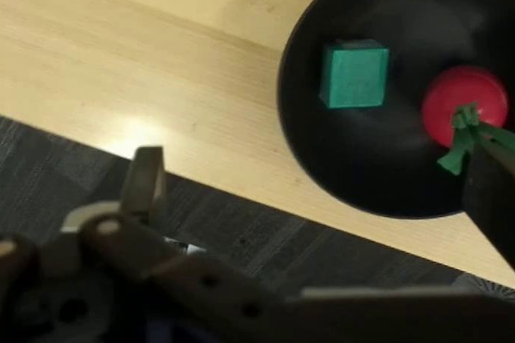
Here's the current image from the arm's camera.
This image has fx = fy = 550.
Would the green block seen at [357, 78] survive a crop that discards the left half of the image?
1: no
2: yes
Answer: 2: yes
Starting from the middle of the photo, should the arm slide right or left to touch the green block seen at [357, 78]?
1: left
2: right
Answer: 2: right
